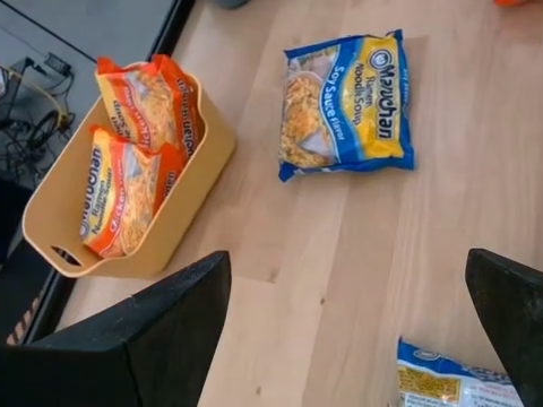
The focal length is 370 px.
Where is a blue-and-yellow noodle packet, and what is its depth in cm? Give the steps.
Location: (345, 126)
Edge pixels: (284, 110), (408, 99)
Size in the image = sqrt((408 - 284)**2 + (110 - 99)**2) = 124 px
Real size ~ 10.8 cm
Distance = focal length * real size / size in the image = 370 * 10.8 / 124 = 32.2 cm
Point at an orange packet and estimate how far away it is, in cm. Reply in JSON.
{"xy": [131, 173], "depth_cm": 33.1}
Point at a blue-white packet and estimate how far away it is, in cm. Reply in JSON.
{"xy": [439, 382], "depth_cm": 20.2}
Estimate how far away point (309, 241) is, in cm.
30.8
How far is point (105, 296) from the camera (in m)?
0.38
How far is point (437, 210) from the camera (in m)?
0.28
